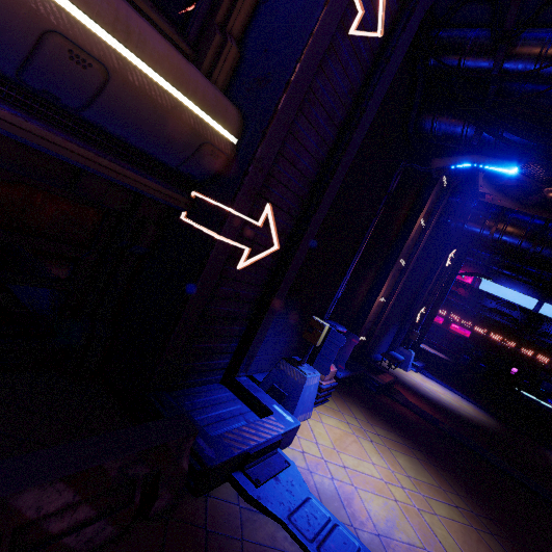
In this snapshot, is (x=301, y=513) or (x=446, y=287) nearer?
(x=301, y=513)

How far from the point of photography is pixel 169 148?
3.98m

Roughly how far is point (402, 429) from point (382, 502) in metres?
4.16

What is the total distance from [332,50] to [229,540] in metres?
6.65

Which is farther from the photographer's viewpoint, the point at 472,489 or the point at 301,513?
the point at 472,489

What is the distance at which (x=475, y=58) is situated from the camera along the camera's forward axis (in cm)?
680

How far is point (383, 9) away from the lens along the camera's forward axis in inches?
218

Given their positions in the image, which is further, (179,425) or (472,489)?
(472,489)

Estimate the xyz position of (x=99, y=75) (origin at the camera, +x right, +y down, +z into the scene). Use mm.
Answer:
(-1667, -1890, 2975)

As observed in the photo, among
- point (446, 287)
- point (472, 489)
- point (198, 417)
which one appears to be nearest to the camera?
point (198, 417)

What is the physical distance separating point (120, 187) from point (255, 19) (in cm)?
324

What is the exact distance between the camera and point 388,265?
39.3ft

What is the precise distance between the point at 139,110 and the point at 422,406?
1347 centimetres

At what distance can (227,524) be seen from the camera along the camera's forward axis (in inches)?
156

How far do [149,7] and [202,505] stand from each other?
6077mm

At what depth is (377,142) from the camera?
25.8 ft

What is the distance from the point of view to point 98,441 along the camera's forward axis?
3.01 meters

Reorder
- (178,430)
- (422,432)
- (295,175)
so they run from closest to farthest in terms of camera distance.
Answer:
(178,430) → (295,175) → (422,432)

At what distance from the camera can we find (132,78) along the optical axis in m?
3.18

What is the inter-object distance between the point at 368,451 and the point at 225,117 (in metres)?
7.14

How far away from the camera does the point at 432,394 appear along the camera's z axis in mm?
15783

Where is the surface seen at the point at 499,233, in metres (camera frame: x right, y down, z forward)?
(9.46, -1.85, 14.56)

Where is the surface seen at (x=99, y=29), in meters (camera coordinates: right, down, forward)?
(-1.61, -2.24, 2.85)
